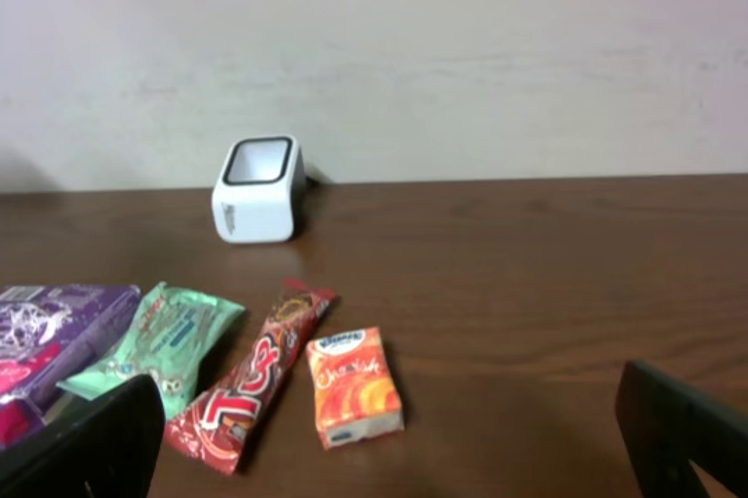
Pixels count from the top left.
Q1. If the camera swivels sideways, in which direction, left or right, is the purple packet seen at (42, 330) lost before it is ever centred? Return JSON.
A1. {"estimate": "right"}

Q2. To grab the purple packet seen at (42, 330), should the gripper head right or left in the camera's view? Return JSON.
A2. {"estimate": "left"}

